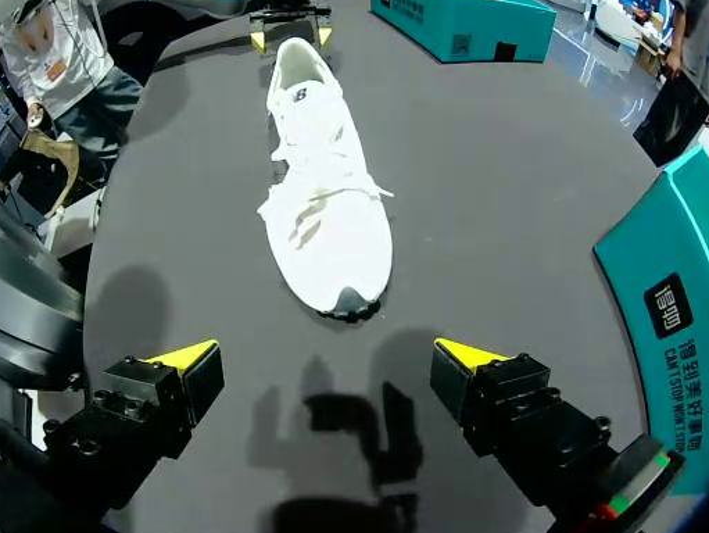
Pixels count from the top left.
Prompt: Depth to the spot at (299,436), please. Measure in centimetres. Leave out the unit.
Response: 20.9

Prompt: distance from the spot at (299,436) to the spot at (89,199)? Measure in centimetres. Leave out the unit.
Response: 95.0

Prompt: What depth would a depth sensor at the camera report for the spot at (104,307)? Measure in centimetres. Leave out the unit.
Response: 25.6

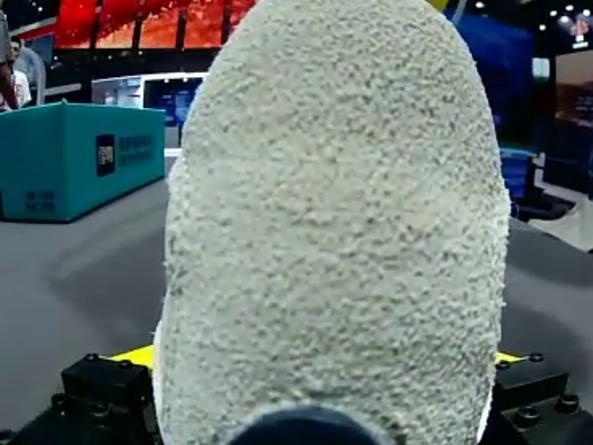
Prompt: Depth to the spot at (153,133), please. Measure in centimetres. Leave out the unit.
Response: 59.8

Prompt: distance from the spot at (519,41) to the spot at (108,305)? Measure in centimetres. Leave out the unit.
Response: 337.1

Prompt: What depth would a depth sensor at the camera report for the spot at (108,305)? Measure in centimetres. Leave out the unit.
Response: 18.8

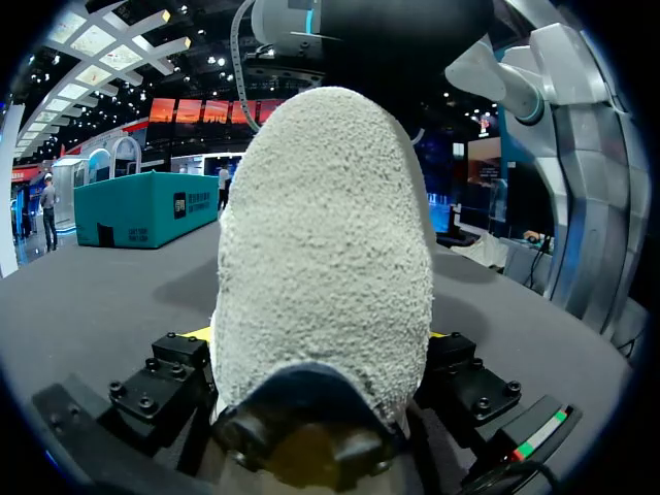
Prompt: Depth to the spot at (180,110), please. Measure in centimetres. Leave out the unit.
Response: 389.6

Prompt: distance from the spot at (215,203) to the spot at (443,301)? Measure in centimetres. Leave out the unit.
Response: 65.7

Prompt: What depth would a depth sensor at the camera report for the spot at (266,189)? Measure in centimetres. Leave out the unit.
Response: 5.4

